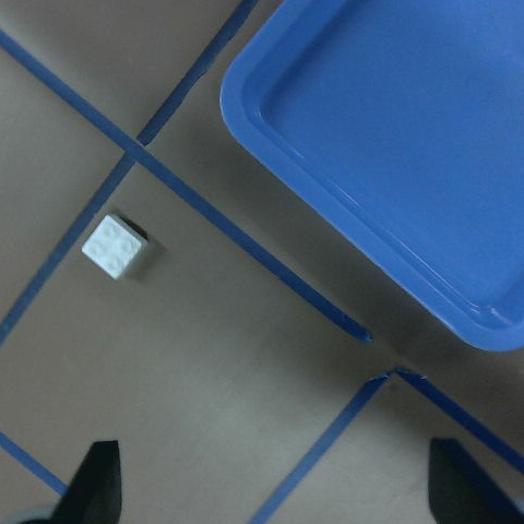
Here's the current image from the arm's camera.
Would the gripper have to move left or right to meet the blue tray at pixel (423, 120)?
right

What forward advance puts the fingertips level with the blue tray (meters)?
0.206

Estimate the vertical offset, in the end effector's frame, from the end-effector axis to the blue tray. Measure in meters. Positive means up.
0.134

